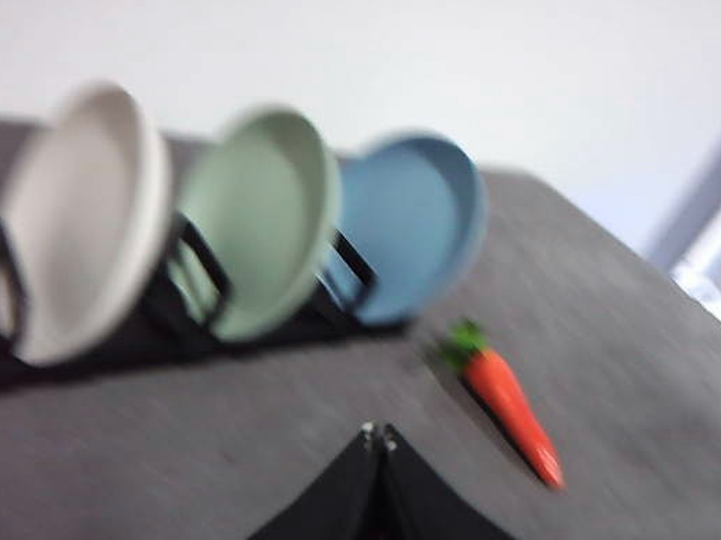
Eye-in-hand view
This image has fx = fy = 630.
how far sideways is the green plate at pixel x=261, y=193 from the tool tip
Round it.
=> Left: 0.10 m
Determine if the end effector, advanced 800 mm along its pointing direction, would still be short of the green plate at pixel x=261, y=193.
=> No
